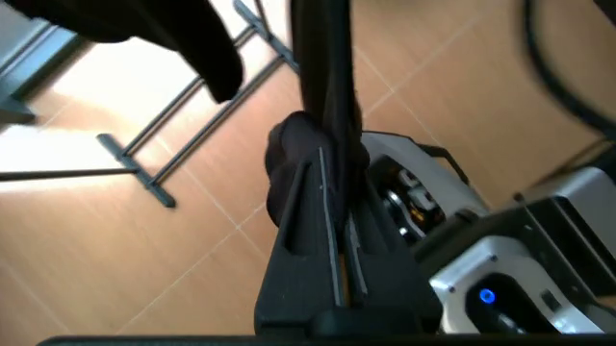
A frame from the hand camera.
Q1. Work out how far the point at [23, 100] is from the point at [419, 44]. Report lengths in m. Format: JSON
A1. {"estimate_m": 1.54}

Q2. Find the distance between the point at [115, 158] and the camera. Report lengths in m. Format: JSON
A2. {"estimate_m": 1.20}

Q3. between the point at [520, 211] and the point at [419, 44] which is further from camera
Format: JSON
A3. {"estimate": "point at [419, 44]"}

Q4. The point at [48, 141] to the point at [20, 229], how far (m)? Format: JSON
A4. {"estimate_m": 0.37}

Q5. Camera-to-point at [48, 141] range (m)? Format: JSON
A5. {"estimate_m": 1.23}

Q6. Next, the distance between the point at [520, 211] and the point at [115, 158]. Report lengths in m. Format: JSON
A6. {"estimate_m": 1.29}

